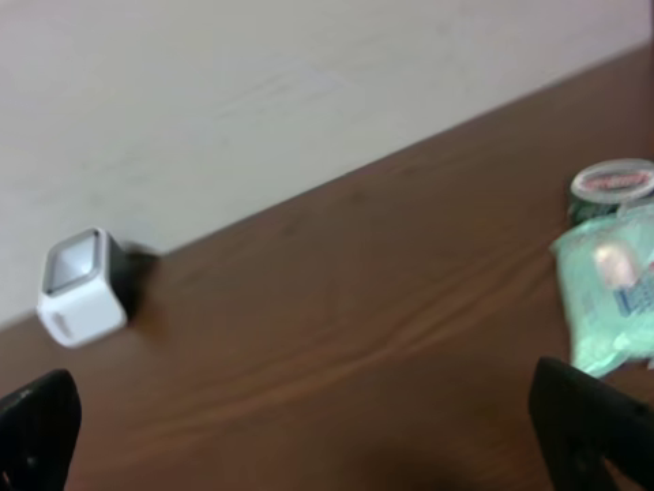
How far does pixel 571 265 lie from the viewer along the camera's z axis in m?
0.311

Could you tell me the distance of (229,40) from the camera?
519 mm

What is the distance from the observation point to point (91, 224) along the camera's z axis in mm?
581

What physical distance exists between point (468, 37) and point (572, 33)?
148 mm

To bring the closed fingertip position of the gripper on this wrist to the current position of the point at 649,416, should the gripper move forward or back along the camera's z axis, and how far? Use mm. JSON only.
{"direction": "back", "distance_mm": 23}

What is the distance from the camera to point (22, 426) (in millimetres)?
73

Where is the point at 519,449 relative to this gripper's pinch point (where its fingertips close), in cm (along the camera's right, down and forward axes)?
(11.0, 7.5, 14.9)

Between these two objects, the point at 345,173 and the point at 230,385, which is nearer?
the point at 230,385

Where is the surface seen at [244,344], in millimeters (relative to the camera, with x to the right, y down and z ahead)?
(-75, 89, 396)

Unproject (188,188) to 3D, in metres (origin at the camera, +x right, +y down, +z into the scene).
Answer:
(-0.188, -0.077, 0.588)

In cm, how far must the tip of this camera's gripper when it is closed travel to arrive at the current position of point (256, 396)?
26.2

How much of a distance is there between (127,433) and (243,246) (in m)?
0.262

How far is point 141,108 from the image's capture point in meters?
0.530

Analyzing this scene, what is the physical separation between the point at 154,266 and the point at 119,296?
0.374 feet

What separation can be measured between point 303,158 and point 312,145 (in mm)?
22

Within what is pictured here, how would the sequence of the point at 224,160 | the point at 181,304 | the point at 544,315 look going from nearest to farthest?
the point at 544,315
the point at 181,304
the point at 224,160

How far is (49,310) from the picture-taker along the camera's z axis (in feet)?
1.518

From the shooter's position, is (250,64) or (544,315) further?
(250,64)

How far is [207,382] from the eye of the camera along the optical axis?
14.59 inches

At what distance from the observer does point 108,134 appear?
0.535 meters

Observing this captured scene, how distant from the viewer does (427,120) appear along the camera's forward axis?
61.8 centimetres

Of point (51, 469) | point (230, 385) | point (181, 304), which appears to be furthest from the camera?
point (181, 304)

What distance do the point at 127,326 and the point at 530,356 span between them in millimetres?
412

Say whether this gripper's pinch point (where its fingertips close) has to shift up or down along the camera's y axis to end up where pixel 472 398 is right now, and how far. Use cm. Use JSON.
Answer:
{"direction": "down", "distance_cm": 6.0}

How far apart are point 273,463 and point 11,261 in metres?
0.513

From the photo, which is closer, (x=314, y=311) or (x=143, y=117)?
(x=314, y=311)

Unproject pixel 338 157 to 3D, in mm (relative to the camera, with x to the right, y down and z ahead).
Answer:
(15, -121, 613)
